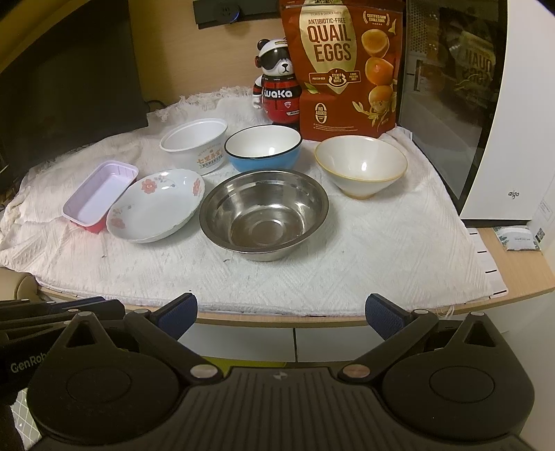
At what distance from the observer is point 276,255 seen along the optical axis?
320 millimetres

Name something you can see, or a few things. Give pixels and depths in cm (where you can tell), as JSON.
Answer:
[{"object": "blue bowl", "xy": [262, 147], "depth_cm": 49.5}, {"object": "white appliance", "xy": [520, 121]}, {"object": "floral plate", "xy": [156, 205], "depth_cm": 43.5}, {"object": "steel bowl", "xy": [264, 215], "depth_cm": 39.5}, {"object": "counter", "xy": [513, 274]}, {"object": "cream bowl", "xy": [361, 167], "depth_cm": 44.0}]

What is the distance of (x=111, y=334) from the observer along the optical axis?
0.219 ft

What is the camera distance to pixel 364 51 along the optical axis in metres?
0.43

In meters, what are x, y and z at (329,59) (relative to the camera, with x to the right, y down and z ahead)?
(0.092, -0.343, 0.419)

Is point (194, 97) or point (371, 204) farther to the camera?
point (194, 97)

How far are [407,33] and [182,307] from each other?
0.66 m

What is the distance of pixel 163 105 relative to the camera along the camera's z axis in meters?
0.63

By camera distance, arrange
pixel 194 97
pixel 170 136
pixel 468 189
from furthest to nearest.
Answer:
pixel 194 97 > pixel 170 136 > pixel 468 189

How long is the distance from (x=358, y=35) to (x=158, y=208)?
20.95 inches

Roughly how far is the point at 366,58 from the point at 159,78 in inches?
21.71

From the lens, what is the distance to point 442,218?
366 mm

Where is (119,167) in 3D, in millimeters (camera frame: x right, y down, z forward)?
(-356, -144, 468)

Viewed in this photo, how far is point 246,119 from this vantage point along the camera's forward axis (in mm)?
613

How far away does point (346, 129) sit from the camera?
1.753 ft

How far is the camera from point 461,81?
287 millimetres

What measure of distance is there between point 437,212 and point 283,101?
0.39 metres

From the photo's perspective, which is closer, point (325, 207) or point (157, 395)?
point (157, 395)
